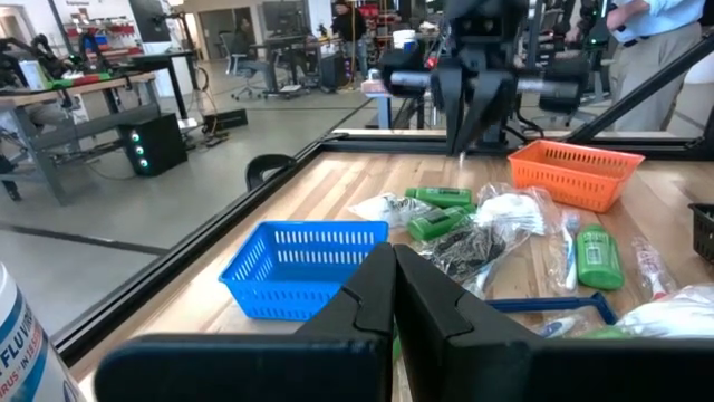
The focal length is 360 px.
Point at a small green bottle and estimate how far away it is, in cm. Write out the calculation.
Pixel: (598, 256)
Endpoints: (577, 258), (618, 256)
Size in the image = sqrt((618 - 577)**2 + (258 - 256)**2) = 41 px
Physical size ~ 4.1 cm
Distance = focal length * physical size / size in the image = 360 * 4.1 / 41 = 36.0 cm
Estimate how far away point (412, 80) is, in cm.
36.2
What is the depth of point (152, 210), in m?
2.586
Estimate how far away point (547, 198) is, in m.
0.492
